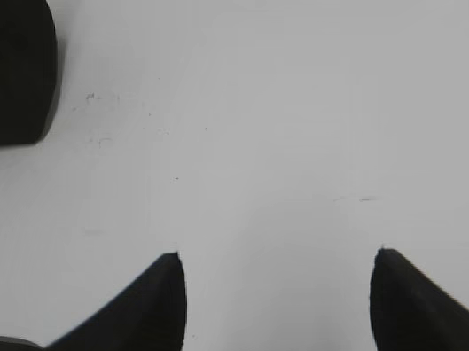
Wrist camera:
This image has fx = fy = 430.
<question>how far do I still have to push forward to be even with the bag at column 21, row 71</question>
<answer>Roughly 10.5 inches</answer>
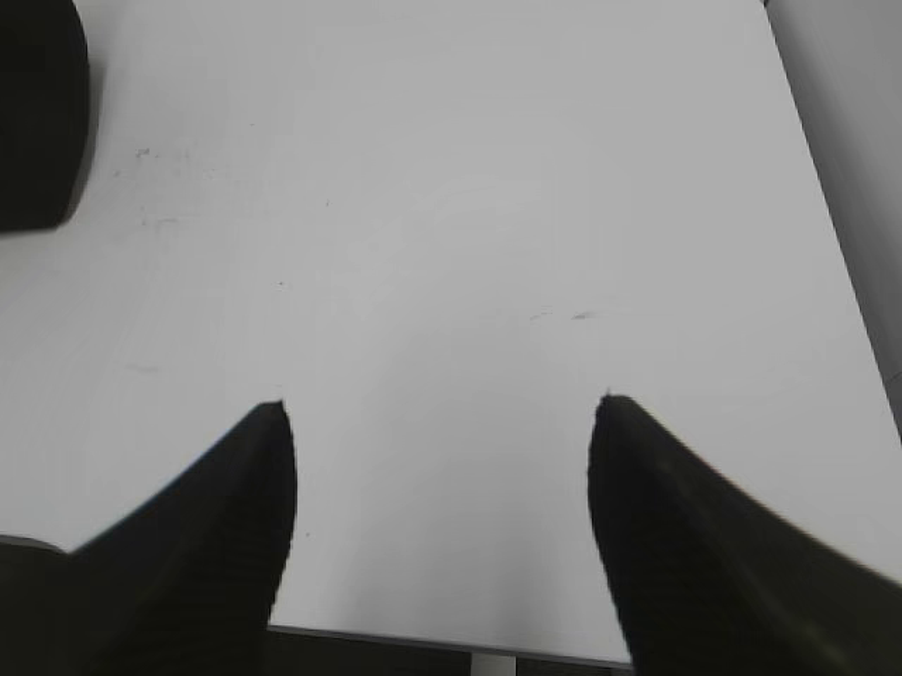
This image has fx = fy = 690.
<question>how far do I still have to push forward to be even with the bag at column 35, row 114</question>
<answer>Roughly 10.5 inches</answer>
